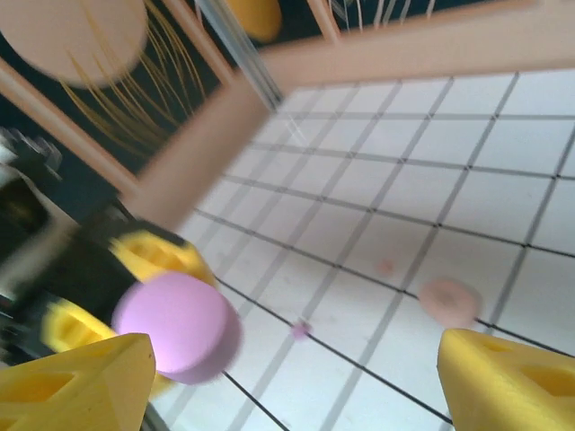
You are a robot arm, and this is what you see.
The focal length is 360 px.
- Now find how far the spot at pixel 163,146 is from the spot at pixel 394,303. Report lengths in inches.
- Straight-line distance, the spot at pixel 394,303 to the spot at pixel 163,146: 23.8 in.
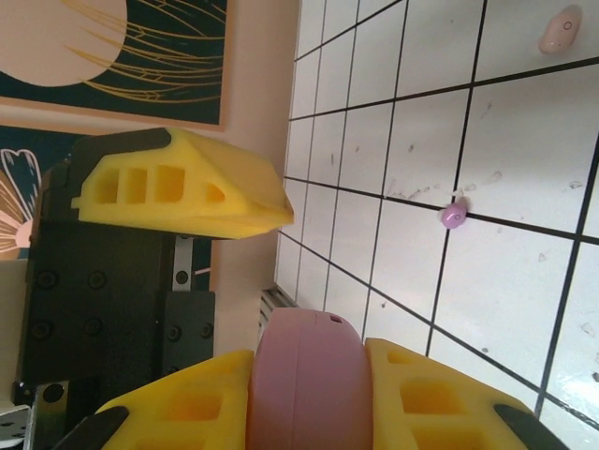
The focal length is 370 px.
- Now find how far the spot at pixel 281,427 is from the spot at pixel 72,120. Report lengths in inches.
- Straight-line distance, the spot at pixel 72,120 to the spot at pixel 281,427: 27.0 in.
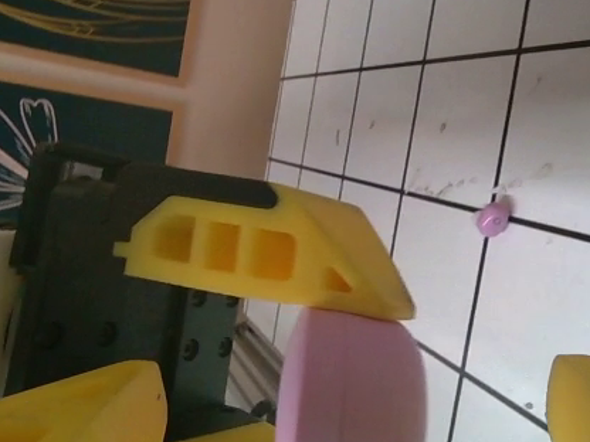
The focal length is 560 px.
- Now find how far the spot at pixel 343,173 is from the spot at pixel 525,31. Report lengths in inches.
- Straight-line distance, the spot at pixel 525,31 to the spot at pixel 343,173: 9.0 in.
